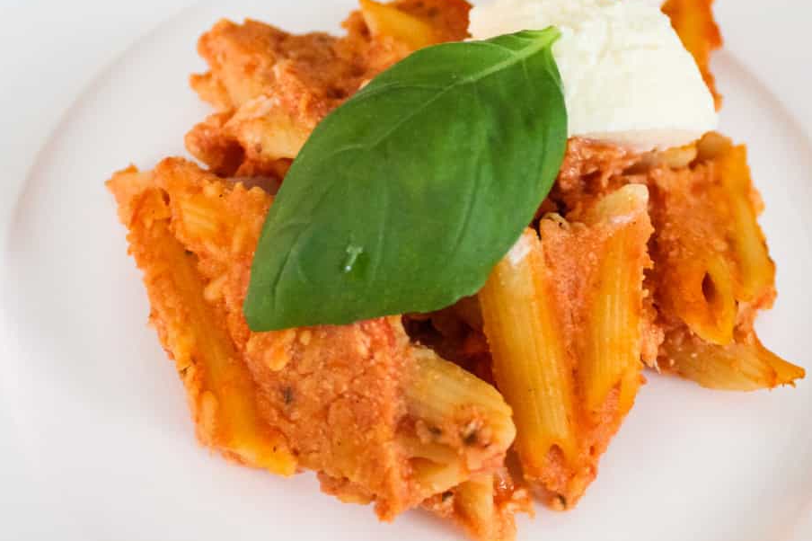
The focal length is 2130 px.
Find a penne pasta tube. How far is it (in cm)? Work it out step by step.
Pixel: (529, 352)
Edge pixels: (525, 229), (538, 474)
Apparent size = sqrt((538 - 525)**2 + (474 - 229)**2) = 245 px
Physical size ~ 4.4 cm
Distance from the camera = focal length * physical size / apparent size = 2130 * 4.4 / 245 = 38.3 cm
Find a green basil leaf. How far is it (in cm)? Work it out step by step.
Pixel: (412, 185)
Edge pixels: (251, 328), (558, 33)
Apparent size = sqrt((558 - 251)**2 + (328 - 33)**2) = 426 px
Physical size ~ 7.3 cm
Distance from the camera = focal length * physical size / apparent size = 2130 * 7.3 / 426 = 36.5 cm
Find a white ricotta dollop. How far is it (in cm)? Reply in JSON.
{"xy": [611, 62], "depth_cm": 40.5}
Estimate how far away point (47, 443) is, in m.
0.38
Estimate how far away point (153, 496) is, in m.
0.38
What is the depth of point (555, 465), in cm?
38.2
